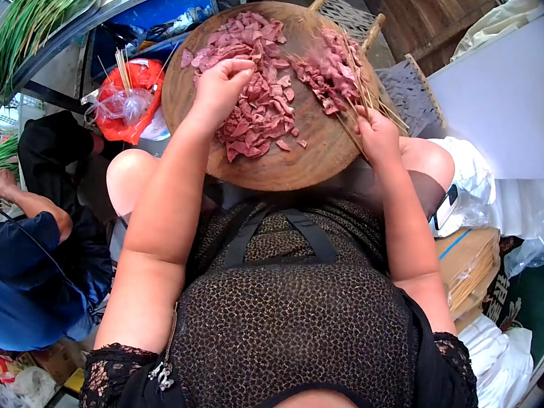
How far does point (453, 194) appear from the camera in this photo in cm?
55.4

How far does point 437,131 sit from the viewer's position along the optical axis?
0.56 metres

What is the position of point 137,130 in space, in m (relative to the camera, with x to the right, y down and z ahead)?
(-0.357, -0.193, 0.491)

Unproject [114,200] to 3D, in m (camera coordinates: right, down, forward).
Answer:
(-0.241, -0.004, 0.280)

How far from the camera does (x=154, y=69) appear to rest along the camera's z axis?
1.548 ft

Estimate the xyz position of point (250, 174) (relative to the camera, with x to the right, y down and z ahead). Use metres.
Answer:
(-0.041, -0.056, 0.420)

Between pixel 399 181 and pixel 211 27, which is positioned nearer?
pixel 399 181

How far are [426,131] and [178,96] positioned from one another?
727 millimetres

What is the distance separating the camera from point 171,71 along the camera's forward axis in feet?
1.27

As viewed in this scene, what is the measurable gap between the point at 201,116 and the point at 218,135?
14.2 cm

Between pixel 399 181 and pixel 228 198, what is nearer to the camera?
pixel 399 181

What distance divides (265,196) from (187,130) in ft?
0.85

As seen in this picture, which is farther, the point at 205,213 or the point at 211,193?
the point at 211,193

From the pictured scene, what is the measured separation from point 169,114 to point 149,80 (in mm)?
230

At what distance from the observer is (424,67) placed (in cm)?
59.7

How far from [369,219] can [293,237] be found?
0.18 meters

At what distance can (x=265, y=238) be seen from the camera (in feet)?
1.08

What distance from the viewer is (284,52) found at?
395mm

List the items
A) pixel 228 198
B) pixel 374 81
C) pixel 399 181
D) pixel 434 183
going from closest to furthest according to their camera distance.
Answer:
pixel 399 181 < pixel 434 183 < pixel 374 81 < pixel 228 198

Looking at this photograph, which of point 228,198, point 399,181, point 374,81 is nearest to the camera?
point 399,181

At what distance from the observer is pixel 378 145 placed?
12.12 inches

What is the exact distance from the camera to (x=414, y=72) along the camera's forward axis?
0.51 metres

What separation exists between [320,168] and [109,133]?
57.4cm
